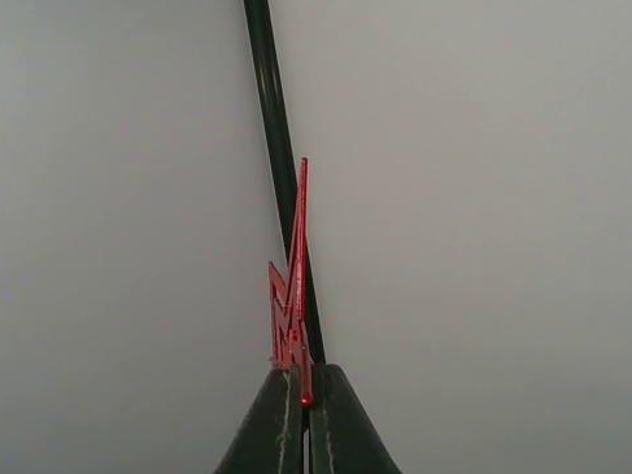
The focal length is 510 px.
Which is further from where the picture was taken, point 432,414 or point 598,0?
point 432,414

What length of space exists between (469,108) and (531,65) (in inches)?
3.40

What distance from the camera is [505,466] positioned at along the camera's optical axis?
706 mm

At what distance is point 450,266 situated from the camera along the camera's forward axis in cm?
69.2

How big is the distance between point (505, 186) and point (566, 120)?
0.332 feet

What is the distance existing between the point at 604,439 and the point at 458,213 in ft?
0.999

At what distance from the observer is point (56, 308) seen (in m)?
0.637

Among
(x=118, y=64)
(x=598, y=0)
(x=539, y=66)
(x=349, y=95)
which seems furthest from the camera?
(x=349, y=95)

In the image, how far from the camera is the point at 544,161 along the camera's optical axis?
0.568 meters

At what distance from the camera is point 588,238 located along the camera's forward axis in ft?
1.822

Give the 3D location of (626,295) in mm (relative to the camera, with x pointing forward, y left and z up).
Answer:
(542, -321, -60)

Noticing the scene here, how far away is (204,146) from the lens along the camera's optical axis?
0.773 metres

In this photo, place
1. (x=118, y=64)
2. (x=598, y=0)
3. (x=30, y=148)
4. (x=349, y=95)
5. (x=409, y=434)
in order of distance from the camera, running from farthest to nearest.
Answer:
(x=409, y=434) → (x=349, y=95) → (x=118, y=64) → (x=30, y=148) → (x=598, y=0)

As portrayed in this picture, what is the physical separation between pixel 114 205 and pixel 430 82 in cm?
45.0

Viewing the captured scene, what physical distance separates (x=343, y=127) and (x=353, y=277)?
0.785ft

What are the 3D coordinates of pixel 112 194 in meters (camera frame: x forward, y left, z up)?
(0.678, 0.279, 0.059)

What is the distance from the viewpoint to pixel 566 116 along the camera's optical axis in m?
0.540

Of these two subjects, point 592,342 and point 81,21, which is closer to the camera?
point 592,342

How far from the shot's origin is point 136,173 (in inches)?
27.56

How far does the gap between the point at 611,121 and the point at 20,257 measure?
2.224 feet

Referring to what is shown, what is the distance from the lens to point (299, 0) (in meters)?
0.774

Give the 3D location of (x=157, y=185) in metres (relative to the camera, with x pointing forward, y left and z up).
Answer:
(0.723, 0.230, 0.075)

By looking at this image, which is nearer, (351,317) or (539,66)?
(539,66)
